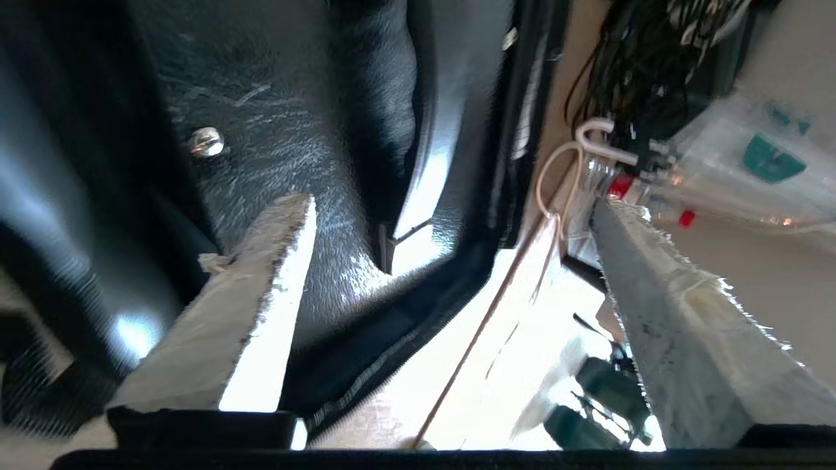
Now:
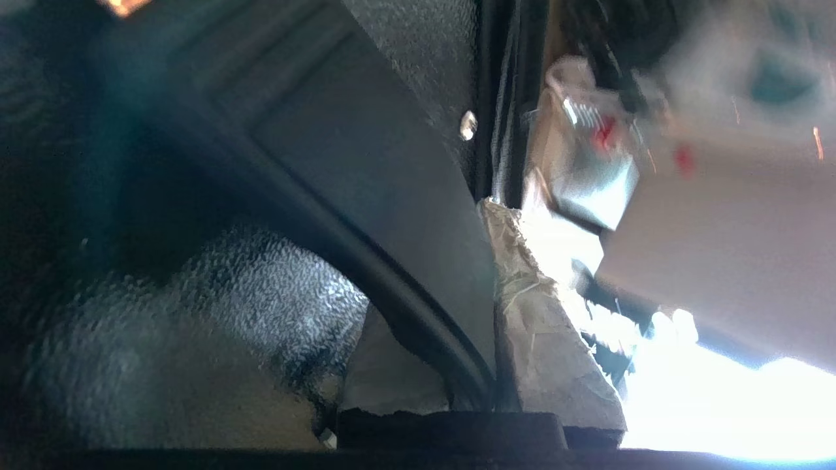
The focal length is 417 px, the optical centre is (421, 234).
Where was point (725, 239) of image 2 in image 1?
[721, 306]
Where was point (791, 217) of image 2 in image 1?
[783, 294]
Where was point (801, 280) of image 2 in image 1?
[789, 354]
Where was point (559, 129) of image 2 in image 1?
[582, 187]
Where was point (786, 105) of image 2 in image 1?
[778, 186]
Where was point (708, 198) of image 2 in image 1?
[708, 266]
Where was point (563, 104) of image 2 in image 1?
[589, 164]
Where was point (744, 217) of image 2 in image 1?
[740, 288]
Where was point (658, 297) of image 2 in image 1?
hidden
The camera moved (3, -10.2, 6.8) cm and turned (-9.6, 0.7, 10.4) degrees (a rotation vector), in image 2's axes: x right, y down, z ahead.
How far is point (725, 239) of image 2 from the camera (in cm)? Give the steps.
Match in image 1: (721, 306)
Lens distortion: small
Without the rotation = (721, 306) rotated by (9.6, -0.7, -10.4) degrees = (714, 182)
Shift in y = 182 - 239 = -57 px
Pixels from centre = 182 - 234 = -52 px
Depth = (focal length * move down - pixels from centre * move ahead) / shift = (417 * (-10.2) - (-52) * 6.8) / (-57) = (-4253.4 - (-353.6)) / (-57) = -3899.8 / (-57) = 68.4 cm
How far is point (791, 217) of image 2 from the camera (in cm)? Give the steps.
Match in image 1: (783, 294)
Lens distortion: too large to triangulate
Depth ≈ 64.4 cm
